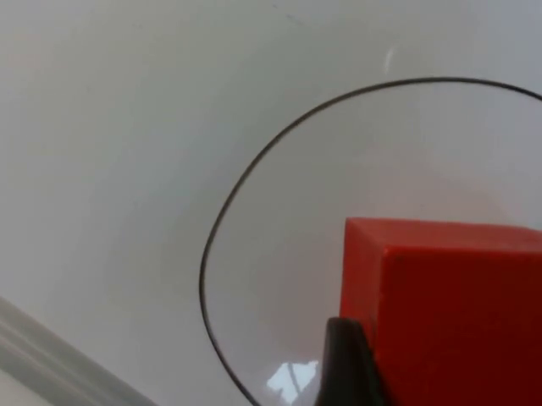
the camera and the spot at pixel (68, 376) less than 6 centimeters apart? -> No
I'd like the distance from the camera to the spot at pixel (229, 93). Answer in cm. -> 14.6
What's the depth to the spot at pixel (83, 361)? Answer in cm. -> 15.0
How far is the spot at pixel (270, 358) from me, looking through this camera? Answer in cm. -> 14.9
